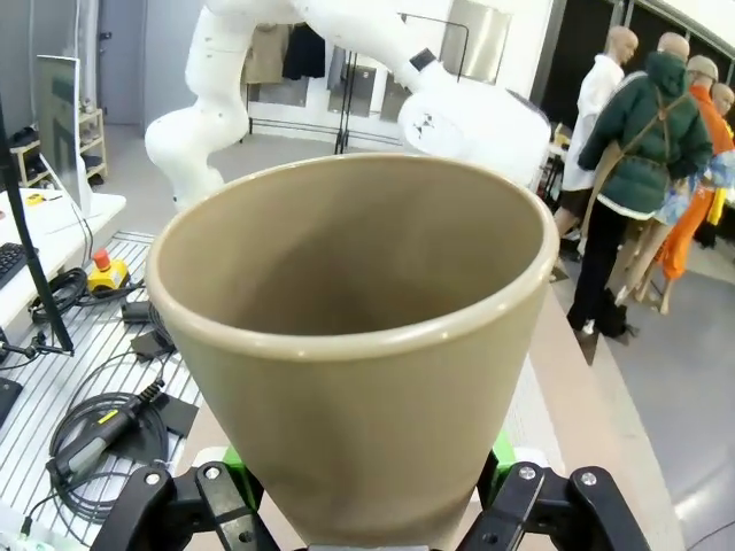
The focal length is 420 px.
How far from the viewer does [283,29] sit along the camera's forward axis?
10.395ft

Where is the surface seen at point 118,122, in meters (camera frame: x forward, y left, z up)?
(3.801, 2.763, 1.853)

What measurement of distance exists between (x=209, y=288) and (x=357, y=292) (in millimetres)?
48

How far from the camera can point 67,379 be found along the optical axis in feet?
2.040

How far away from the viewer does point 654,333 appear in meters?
2.238

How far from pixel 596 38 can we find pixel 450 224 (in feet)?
14.851

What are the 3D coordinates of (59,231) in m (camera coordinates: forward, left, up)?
(0.876, 0.807, 0.152)

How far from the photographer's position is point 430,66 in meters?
0.526

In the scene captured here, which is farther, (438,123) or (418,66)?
(418,66)

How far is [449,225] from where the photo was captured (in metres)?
0.111

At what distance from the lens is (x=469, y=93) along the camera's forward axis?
1.416 feet

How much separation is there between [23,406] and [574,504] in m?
0.829

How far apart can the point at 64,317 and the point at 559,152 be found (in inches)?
115.30

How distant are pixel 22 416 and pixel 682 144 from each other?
7.917 ft

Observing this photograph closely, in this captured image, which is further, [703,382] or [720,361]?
[720,361]

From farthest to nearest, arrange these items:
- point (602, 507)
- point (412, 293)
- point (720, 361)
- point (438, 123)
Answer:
1. point (720, 361)
2. point (438, 123)
3. point (412, 293)
4. point (602, 507)

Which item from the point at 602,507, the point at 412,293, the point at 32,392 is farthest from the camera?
the point at 32,392

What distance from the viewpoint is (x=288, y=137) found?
12.775 feet

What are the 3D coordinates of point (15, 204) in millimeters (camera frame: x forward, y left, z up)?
(408, 472, 113)

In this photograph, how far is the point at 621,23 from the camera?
119.41 inches

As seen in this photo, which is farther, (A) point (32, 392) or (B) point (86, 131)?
(B) point (86, 131)

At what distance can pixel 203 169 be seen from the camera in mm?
754

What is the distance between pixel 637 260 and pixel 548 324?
1706 millimetres
